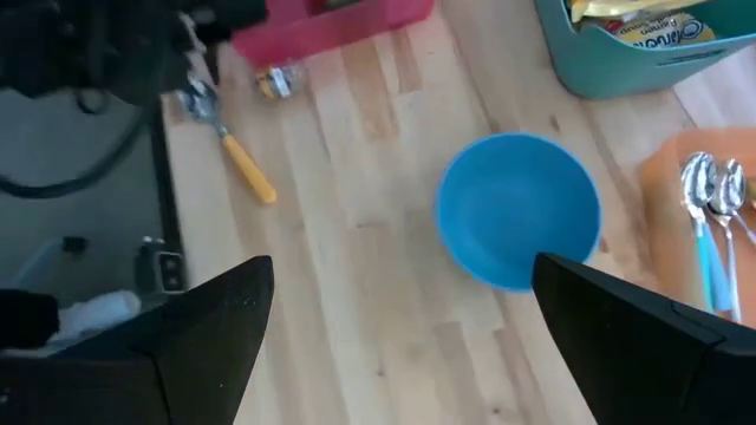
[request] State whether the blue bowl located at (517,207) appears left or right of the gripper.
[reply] Right.
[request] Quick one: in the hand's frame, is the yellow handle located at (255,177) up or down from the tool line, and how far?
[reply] Down by 6.4 cm.
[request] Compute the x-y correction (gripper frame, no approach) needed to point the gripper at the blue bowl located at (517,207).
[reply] Right by 14.1 cm, down by 8.6 cm.
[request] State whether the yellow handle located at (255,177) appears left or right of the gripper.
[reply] Left.
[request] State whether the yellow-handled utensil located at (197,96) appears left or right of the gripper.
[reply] Left.
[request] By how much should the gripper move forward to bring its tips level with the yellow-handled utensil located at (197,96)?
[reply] 37.5 cm.
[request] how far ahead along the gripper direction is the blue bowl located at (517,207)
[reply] 29.2 cm.
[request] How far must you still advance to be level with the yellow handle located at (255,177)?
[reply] 32.8 cm.
